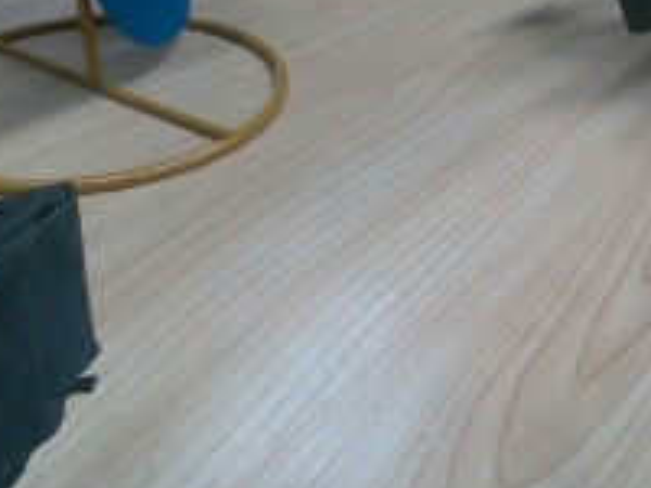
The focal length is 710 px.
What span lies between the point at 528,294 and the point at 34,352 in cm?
15.3

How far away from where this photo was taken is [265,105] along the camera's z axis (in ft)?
0.956

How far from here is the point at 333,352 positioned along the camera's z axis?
0.606 feet

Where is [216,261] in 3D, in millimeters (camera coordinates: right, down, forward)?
(-32, 5, 213)

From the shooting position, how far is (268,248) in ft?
0.715

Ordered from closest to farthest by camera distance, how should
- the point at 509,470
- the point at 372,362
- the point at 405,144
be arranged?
1. the point at 509,470
2. the point at 372,362
3. the point at 405,144

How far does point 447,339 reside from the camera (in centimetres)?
18.8

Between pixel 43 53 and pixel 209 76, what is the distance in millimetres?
83

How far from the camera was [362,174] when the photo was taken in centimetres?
25.2

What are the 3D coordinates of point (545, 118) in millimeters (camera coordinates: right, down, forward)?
(92, -52, 288)

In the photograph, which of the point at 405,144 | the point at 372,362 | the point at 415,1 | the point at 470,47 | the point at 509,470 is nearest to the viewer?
the point at 509,470

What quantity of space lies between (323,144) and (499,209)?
0.237ft

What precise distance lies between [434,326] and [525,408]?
0.108ft

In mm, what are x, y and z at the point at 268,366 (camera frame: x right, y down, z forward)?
(-14, 30, 181)

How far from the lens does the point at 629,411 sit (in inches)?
6.71

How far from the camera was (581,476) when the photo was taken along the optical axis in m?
0.156

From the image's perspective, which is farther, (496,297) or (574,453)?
(496,297)

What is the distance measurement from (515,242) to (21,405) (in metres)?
0.172

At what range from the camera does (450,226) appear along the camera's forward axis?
0.228 metres

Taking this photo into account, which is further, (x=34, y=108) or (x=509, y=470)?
(x=34, y=108)

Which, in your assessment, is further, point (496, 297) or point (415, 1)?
point (415, 1)

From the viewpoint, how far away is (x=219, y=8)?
0.381 meters

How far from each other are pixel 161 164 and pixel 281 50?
11.7 cm
